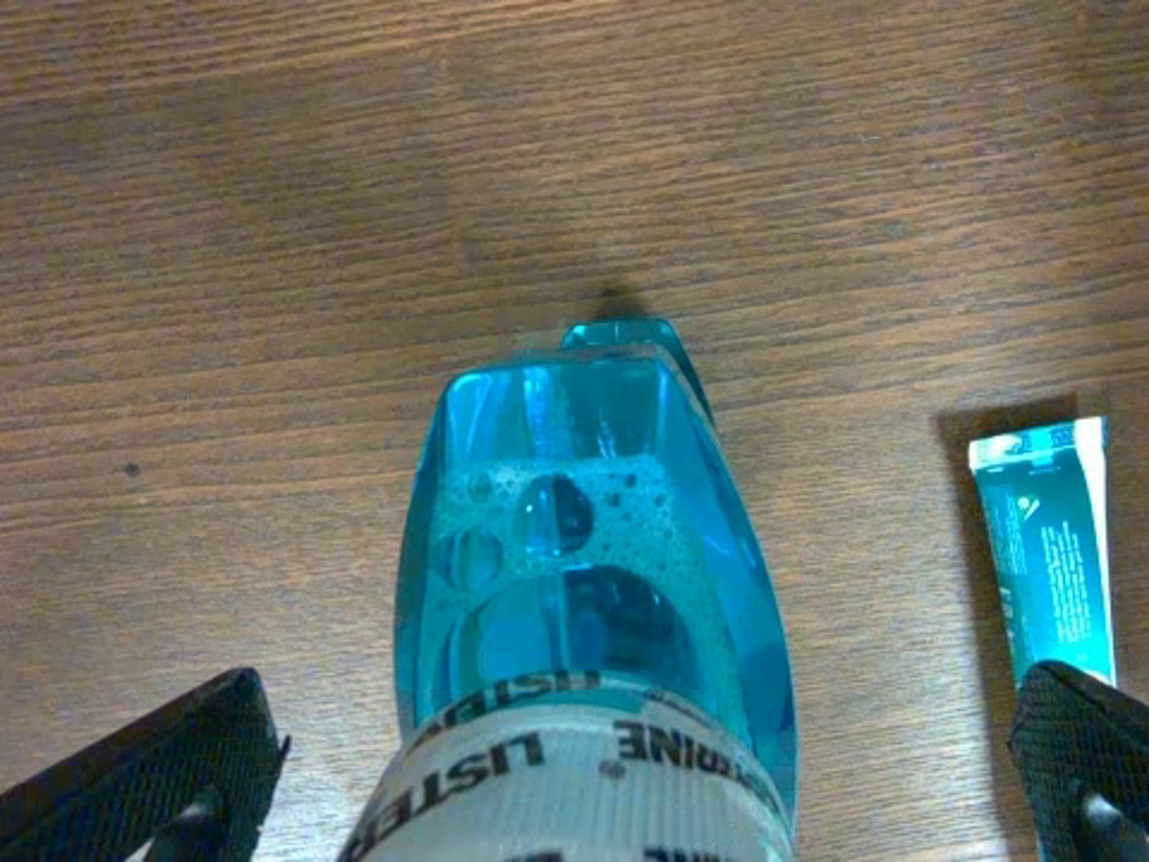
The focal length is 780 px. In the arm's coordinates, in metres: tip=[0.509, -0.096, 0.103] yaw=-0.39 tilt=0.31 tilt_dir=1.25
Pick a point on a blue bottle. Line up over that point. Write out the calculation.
Blue bottle: at (585, 571)
Where the gripper would land: (646, 701)
Error right in the image ≈ -0.008 m
Error up in the image ≈ 0.015 m
Image right, in the arm's axes = (cos(yaw), sin(yaw)) = (cos(-0.39), sin(-0.39)) = (0.925, -0.380)
Image up, in the arm's axes = (-sin(yaw), cos(yaw)) = (0.380, 0.925)
Move = error right × image right + error up × image up = -0.008 × (0.925, -0.380) + 0.015 × (0.380, 0.925) = (-0.002, 0.017) m
Goal = tip + move = (0.509, -0.096) + (-0.002, 0.017) = (0.507, -0.079) m
Length of the move = √((-0.002)² + 0.017²) = 0.017 m
Lined up already (within 0.02 m)? 0.017 < 0.02, so yes
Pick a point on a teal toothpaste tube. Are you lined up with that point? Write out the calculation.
Teal toothpaste tube: at (1037, 468)
Where the gripper would land: (646, 701)
Error right in the image ≈ 0.094 m
Error up in the image ≈ 0.011 m
Image right, in the arm's axes = (cos(yaw), sin(yaw)) = (cos(-0.39), sin(-0.39)) = (0.925, -0.380)
Image up, in the arm's axes = (-sin(yaw), cos(yaw)) = (0.380, 0.925)
Move = error right × image right + error up × image up = 0.094 × (0.925, -0.380) + 0.011 × (0.380, 0.925) = (0.091, -0.026) m
Goal = tip + move = (0.509, -0.096) + (0.091, -0.026) = (0.600, -0.122) m
Length of the move = √(0.091² + (-0.026)²) = 0.095 m
Lined up (within 0.02 m)? 0.095 ≥ 0.02, so no
